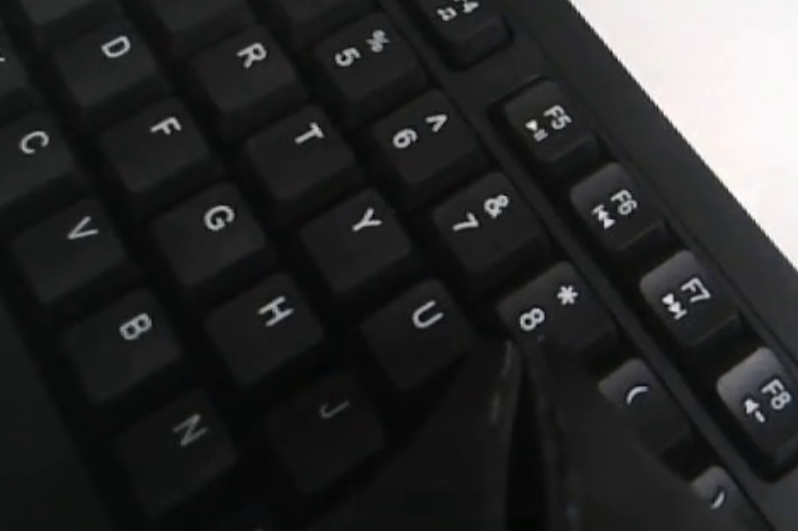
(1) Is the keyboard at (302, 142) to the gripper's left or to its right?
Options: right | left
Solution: left
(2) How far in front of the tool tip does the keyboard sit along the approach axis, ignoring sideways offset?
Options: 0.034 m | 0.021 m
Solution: 0.034 m
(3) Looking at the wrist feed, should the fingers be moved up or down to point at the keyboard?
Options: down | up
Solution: up
